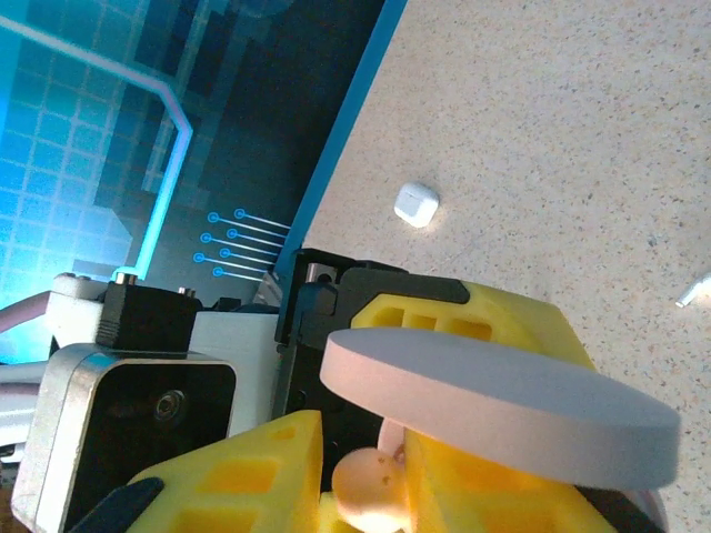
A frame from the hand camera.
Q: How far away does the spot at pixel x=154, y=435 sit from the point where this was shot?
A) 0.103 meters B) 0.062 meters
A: A) 0.103 meters
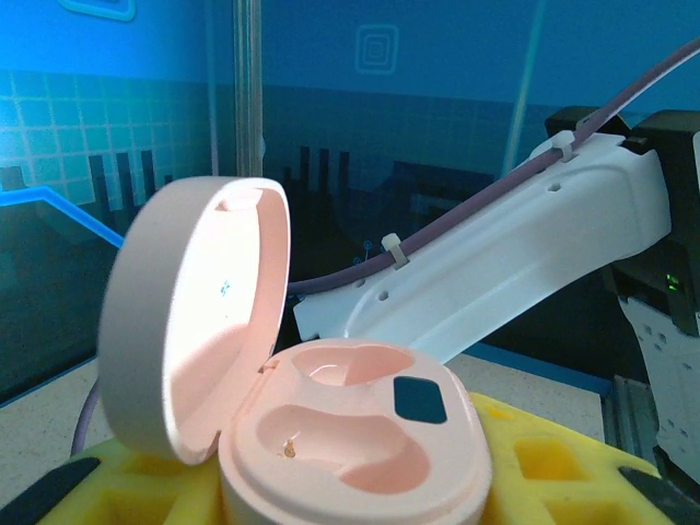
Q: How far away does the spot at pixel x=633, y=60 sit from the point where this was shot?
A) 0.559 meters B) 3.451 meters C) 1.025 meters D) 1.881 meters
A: A) 0.559 meters
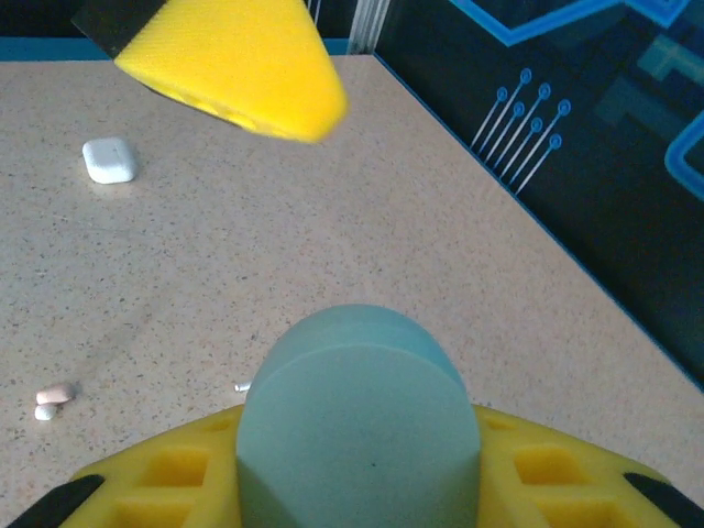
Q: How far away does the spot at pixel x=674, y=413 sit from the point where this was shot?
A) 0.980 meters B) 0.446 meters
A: B) 0.446 meters
